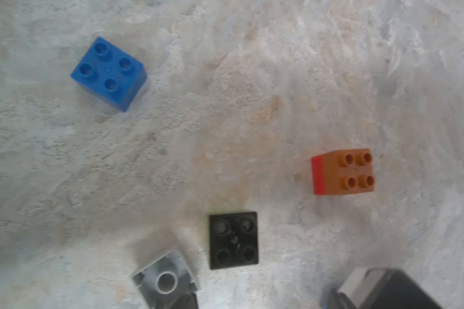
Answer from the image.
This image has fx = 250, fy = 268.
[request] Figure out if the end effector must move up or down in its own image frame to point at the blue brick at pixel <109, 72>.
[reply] Up
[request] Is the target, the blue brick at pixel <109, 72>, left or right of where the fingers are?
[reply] Left
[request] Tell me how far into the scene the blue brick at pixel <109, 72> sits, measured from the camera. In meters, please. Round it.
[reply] ~0.16 m
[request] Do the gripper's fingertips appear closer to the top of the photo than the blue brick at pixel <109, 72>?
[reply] No
